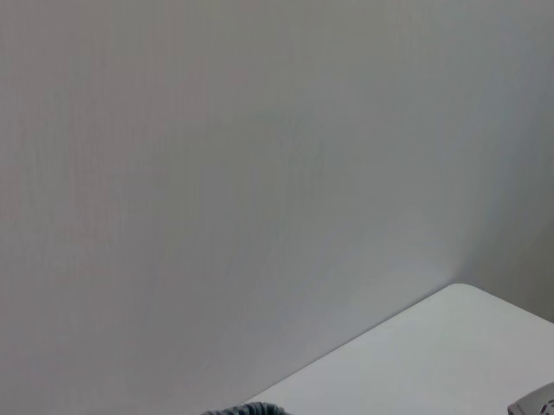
### What's the camera depth reading for point (404, 294)?
Point (404, 294) sits about 73.1 centimetres away.

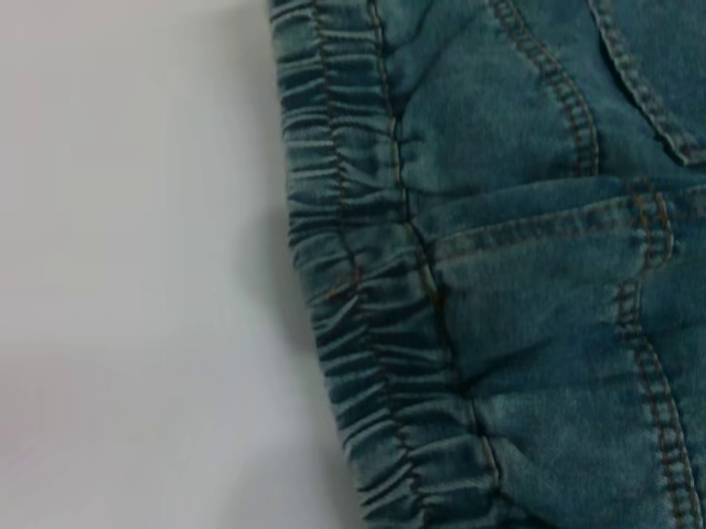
### What's the camera depth reading for point (153, 344)?
Point (153, 344) sits about 22.9 centimetres away.

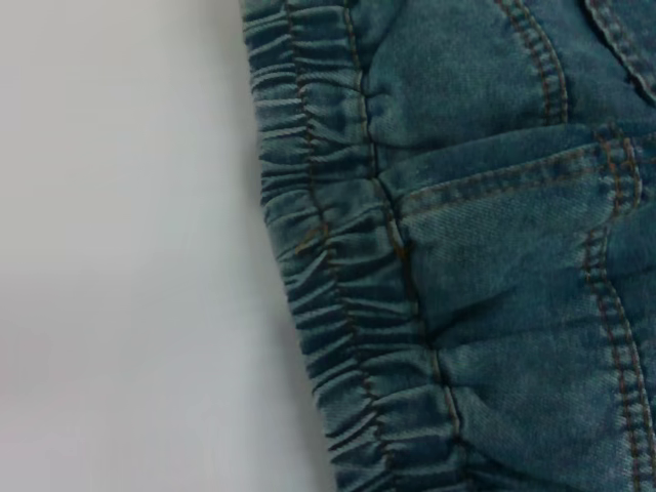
### What's the camera depth reading for point (120, 167)?
Point (120, 167) sits about 24.1 centimetres away.

